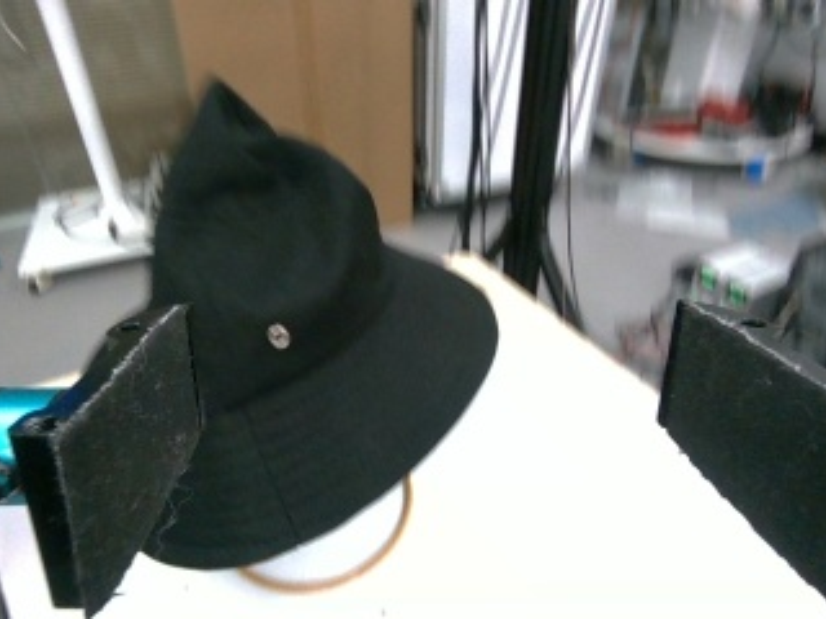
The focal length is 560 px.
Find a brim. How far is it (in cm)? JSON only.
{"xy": [305, 455], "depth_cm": 24.2}
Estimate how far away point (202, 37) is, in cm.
166.4
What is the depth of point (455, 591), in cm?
38.1
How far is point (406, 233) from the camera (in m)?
2.205
